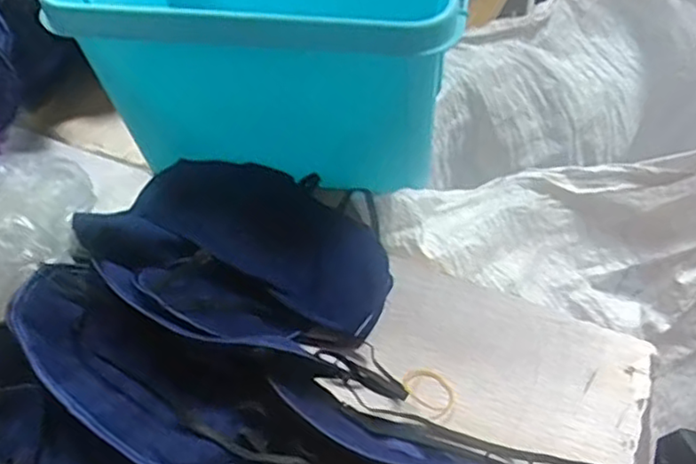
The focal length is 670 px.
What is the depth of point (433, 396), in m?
0.447
